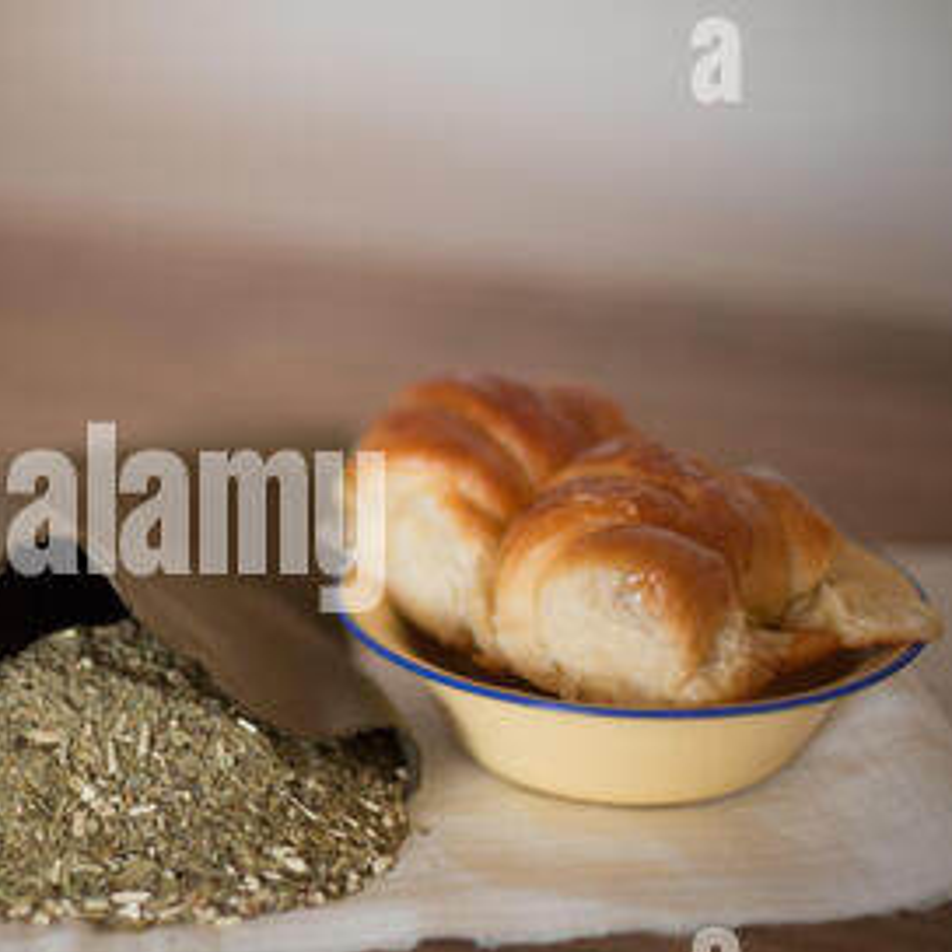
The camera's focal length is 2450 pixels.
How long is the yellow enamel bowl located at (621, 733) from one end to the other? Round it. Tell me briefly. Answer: Around 14 cm long.
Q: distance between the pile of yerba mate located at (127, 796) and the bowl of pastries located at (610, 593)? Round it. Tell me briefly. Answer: Straight line: 13 cm.
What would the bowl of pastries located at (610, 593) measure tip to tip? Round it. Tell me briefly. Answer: Probably 14 cm.
